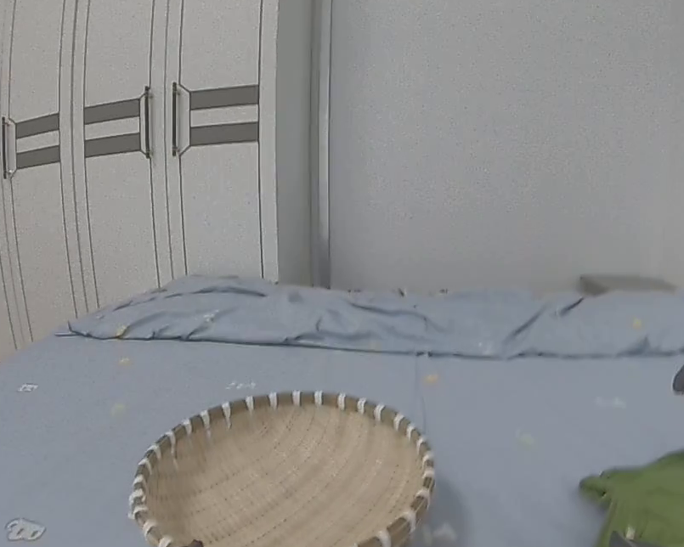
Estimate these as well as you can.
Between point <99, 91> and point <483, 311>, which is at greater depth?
Point <99, 91>
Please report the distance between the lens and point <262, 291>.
1.150 meters
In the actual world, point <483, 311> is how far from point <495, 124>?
1.129 meters
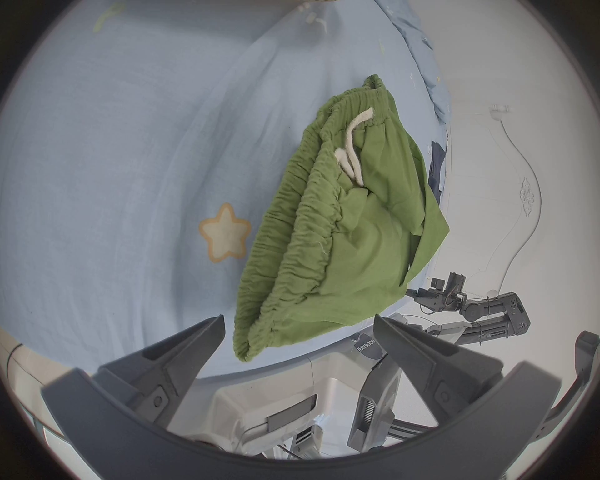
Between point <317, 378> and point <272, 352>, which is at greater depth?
Point <317, 378>
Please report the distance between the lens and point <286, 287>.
0.082 meters
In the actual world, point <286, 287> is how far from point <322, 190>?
0.059 meters
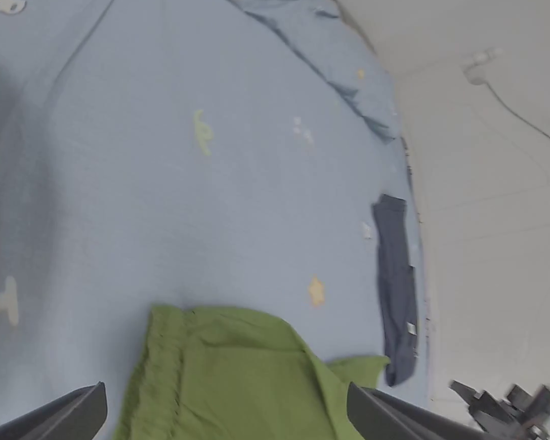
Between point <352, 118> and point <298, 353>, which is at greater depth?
Point <352, 118>
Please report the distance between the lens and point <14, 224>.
0.109 meters
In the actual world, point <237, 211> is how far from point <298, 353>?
0.151 meters
